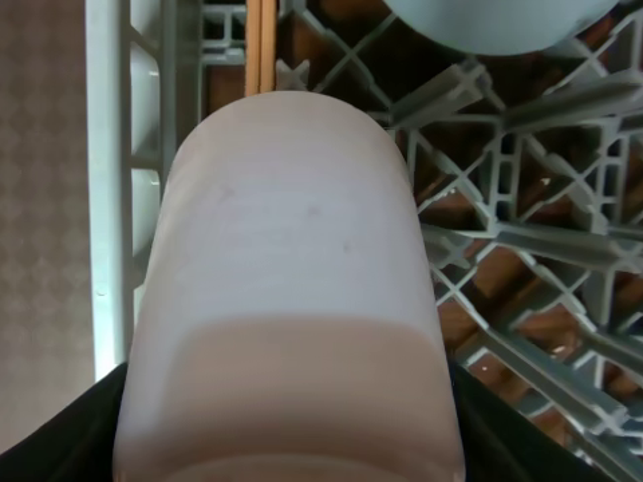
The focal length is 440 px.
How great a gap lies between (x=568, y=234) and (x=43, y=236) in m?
0.242

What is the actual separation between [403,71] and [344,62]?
1.37 inches

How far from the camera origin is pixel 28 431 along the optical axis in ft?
0.748

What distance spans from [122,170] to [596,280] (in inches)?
8.67

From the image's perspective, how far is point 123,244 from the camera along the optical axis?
12.8 centimetres

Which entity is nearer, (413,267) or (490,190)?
(413,267)

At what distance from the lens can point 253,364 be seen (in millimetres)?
65

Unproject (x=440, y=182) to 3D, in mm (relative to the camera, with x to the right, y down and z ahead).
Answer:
(55, -28, 212)

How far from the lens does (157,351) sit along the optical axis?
71 millimetres

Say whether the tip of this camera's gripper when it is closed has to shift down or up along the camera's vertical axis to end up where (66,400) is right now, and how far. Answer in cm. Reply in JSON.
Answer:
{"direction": "down", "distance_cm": 5.5}

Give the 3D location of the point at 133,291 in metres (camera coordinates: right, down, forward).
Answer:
(-0.061, 0.016, 0.136)

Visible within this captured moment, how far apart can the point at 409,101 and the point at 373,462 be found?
14.7 centimetres

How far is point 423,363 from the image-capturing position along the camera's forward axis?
7.5 cm

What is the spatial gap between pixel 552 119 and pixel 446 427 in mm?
149

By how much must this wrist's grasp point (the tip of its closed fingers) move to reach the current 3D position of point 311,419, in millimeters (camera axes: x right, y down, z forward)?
(8, -9, -32)

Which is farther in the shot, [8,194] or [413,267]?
[8,194]

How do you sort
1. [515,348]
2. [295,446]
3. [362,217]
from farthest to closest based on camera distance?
[515,348] > [362,217] > [295,446]

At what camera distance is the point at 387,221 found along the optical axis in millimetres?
87

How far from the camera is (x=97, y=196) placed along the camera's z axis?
0.401ft

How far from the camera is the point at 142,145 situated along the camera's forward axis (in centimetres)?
14.6

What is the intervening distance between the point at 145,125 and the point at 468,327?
181 mm

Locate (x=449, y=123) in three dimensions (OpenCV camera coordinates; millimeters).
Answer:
(60, -56, 213)

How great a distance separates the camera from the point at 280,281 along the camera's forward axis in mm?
73

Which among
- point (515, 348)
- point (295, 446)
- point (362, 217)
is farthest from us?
point (515, 348)

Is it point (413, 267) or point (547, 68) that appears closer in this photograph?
point (413, 267)

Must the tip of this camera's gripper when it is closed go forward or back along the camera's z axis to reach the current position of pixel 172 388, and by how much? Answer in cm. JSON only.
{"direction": "back", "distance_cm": 2.9}

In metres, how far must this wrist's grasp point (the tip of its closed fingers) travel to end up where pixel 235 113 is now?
0.066
